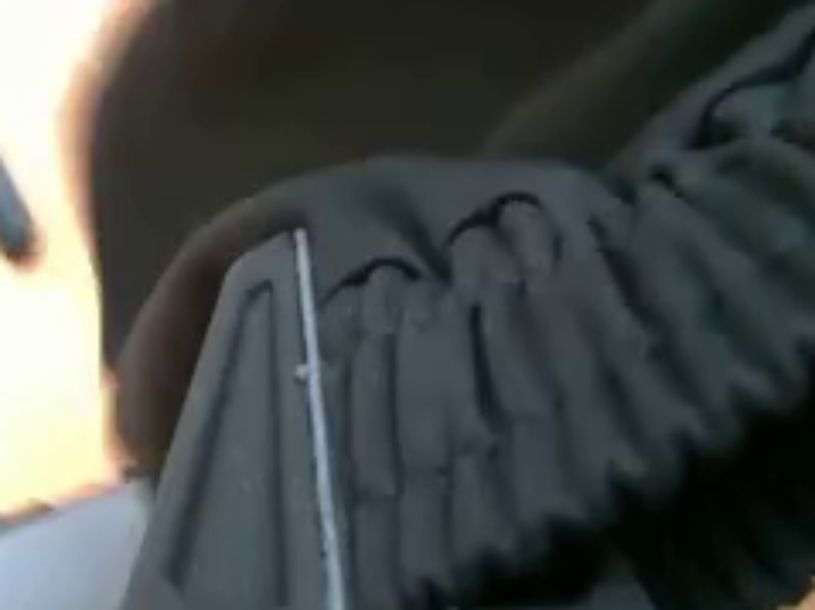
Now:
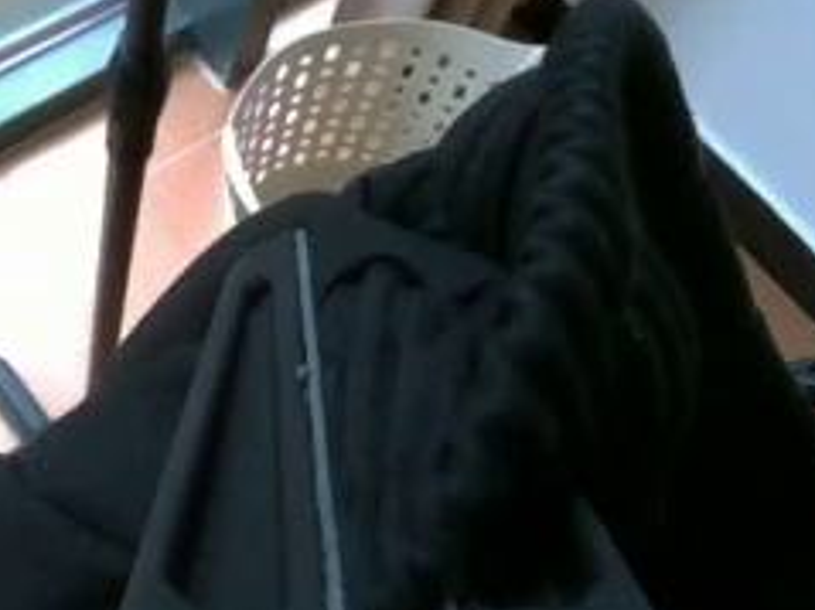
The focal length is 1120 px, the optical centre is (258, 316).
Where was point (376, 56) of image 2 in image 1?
out of view
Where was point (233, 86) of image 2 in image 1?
out of view
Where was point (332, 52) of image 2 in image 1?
out of view
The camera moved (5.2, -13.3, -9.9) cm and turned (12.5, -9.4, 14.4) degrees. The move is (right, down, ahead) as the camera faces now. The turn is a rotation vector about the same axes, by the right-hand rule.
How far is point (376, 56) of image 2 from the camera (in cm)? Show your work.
Same point in image 1: out of view, so can't triangulate
Depth ~ 127.5 cm
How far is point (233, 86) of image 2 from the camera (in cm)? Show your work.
Same point in image 1: out of view, so can't triangulate
Depth ~ 151.9 cm
